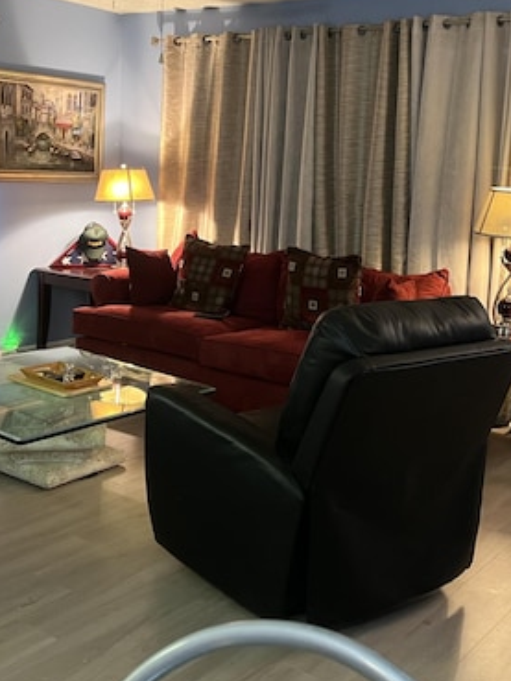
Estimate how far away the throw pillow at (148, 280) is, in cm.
520.3
